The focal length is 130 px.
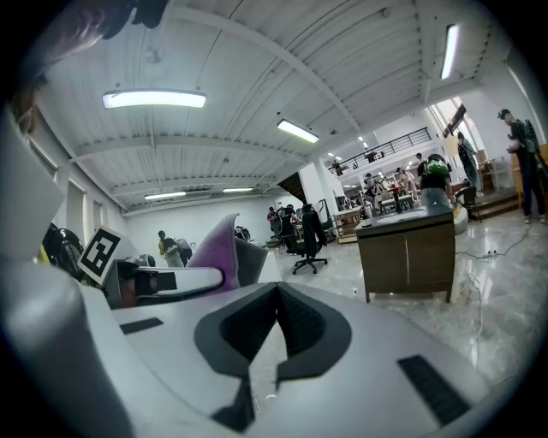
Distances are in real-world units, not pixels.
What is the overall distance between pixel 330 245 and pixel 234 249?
3587 millimetres

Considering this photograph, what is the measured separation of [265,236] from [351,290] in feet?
14.932

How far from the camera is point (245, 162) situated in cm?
350.4

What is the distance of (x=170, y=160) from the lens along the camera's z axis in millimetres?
2198

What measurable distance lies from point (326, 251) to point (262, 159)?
3093 millimetres

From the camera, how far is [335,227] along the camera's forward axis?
11.688ft

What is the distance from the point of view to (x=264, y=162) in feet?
12.651

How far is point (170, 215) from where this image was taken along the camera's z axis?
383.6cm

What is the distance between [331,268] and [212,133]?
324.9 cm

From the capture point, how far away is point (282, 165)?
439.2 cm

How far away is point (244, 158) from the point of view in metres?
3.272

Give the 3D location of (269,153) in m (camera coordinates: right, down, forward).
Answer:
(-0.197, -1.694, 3.067)

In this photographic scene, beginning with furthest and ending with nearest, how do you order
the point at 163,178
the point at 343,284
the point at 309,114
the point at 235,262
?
1. the point at 163,178
2. the point at 309,114
3. the point at 343,284
4. the point at 235,262

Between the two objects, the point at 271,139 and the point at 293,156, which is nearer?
the point at 271,139

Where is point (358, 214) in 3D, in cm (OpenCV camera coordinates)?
(198.3, -14.2, 285.4)

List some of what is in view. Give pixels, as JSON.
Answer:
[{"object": "cabinet", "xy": [408, 251]}]

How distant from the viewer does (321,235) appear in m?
2.276

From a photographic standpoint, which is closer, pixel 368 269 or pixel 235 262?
pixel 235 262
